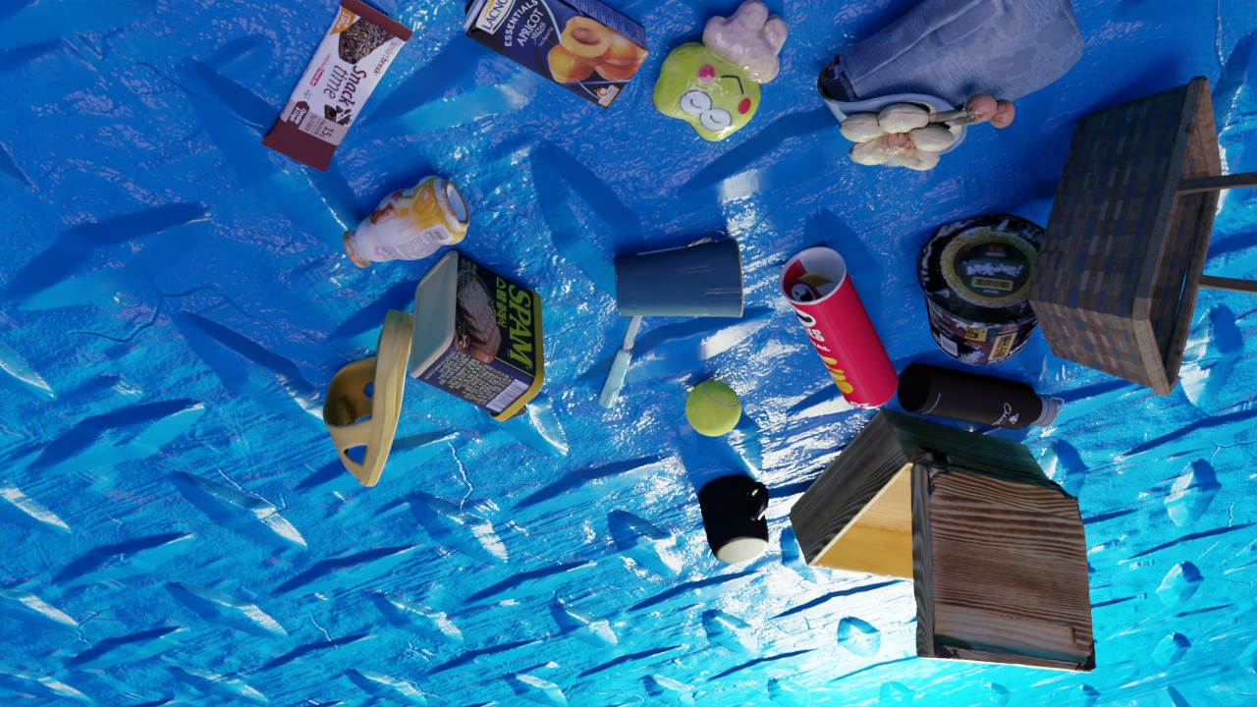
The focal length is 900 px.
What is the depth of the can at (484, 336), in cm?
86.0
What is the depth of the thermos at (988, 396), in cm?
112.1
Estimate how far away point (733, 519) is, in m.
1.18
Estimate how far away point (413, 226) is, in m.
0.76
